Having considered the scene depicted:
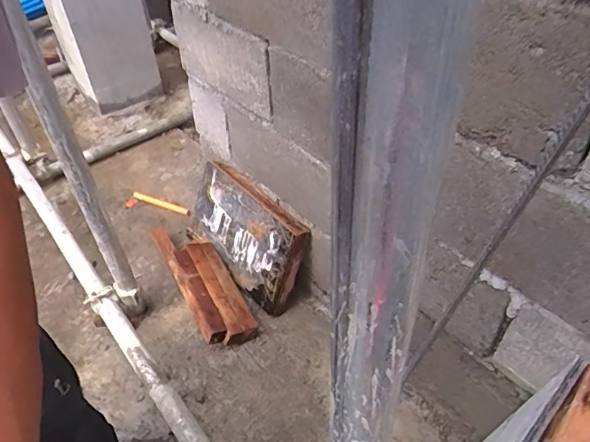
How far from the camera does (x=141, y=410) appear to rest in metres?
1.081

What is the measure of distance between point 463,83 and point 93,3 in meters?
1.605

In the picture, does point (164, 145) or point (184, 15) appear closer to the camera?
point (184, 15)

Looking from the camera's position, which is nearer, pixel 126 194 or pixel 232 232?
pixel 232 232

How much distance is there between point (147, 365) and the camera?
1.038 metres

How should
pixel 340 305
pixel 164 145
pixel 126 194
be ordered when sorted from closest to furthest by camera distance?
pixel 340 305, pixel 126 194, pixel 164 145

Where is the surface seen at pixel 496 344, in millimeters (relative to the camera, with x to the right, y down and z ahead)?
(342, 210, 802)

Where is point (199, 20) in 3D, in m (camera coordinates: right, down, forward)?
(-0.224, -0.471, 1.099)

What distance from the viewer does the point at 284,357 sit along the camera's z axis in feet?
3.798

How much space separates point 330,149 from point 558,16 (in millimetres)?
498

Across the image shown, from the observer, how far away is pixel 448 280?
32.45 inches

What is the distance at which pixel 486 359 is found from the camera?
835 millimetres

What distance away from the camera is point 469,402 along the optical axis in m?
0.930

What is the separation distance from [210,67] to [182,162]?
696 mm

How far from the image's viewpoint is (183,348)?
120.0 cm

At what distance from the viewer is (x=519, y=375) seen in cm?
78.0

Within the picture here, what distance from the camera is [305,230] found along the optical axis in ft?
3.758

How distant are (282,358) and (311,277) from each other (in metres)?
0.223

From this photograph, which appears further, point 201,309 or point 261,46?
point 201,309

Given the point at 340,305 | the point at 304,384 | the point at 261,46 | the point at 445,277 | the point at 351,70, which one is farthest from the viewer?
the point at 304,384

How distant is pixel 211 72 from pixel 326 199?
448mm

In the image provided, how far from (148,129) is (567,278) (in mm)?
1744

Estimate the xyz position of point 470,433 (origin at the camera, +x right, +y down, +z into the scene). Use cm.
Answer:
(35.7, 43.4, 96.1)
